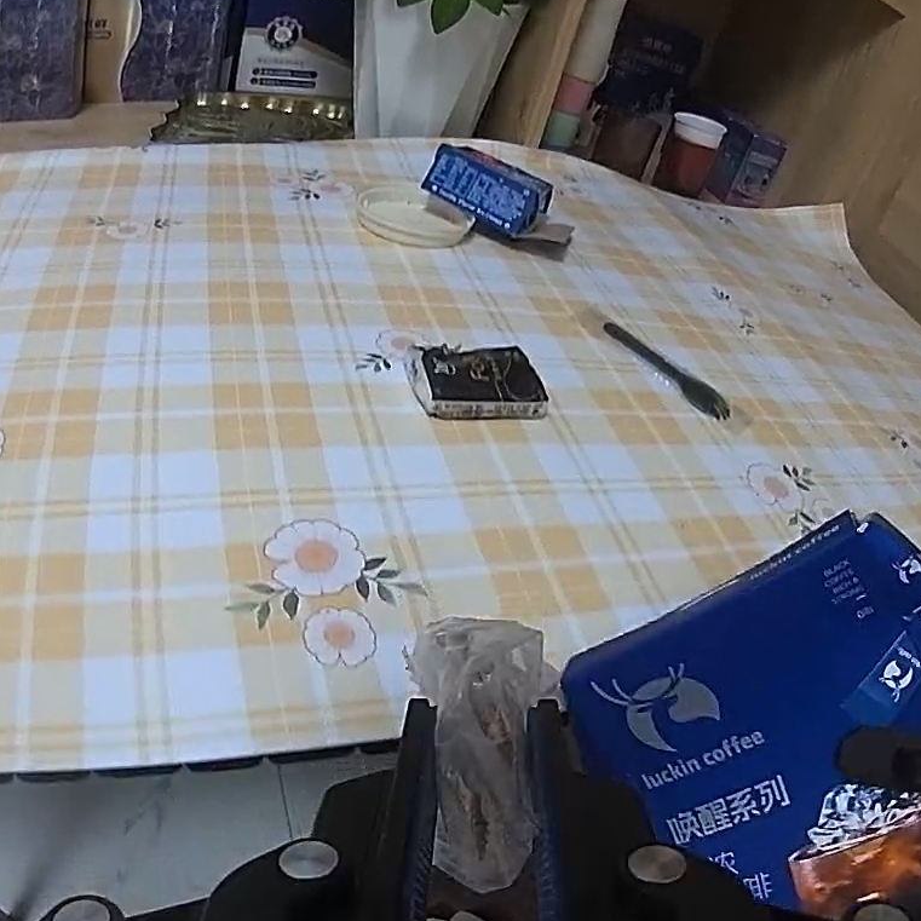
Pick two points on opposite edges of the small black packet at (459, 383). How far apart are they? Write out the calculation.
True span ≈ 7.0 cm
Opposite edges: (409, 383), (542, 383)
Apparent span = 542 − 409 = 133 px
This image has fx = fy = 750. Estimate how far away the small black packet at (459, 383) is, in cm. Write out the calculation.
Depth = focal length × true span / apparent span = 750 × 7.0 / 133 = 39.5 cm
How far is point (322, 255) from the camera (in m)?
0.464
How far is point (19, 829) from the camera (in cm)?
58.9
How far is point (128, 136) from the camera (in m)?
0.629
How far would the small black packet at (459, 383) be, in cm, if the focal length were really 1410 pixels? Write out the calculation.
Depth = focal length × true span / apparent span = 1410 × 7.0 / 133 = 74.2 cm
